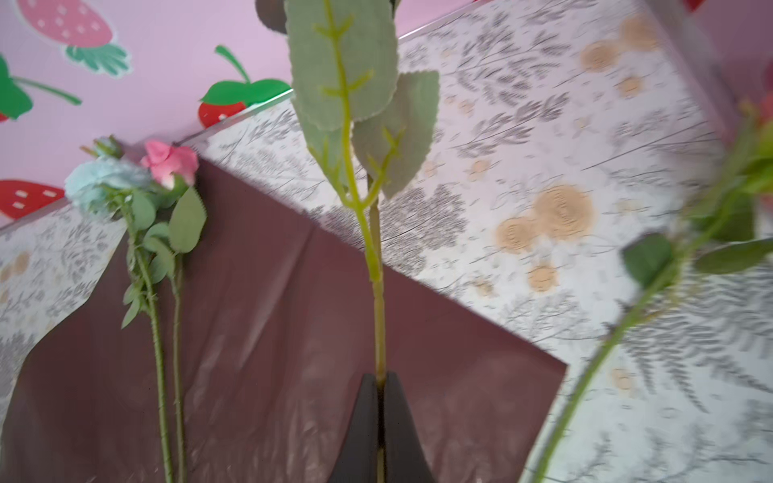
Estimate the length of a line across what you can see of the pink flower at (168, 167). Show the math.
Actual span ~ 4.6 cm
Edge pixels: (164, 187), (173, 147)
Span in the image = sqrt((173 - 164)**2 + (187 - 147)**2) = 41 px
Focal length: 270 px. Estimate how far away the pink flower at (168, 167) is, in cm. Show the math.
Depth = focal length * actual span / span in the image = 270 * 4.6 / 41 = 30.3 cm
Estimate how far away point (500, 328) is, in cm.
22.3
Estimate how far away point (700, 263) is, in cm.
19.6
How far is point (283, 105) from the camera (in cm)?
34.6
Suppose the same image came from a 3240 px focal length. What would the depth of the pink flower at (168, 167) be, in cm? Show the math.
Depth = focal length * actual span / span in the image = 3240 * 4.6 / 41 = 363.5 cm
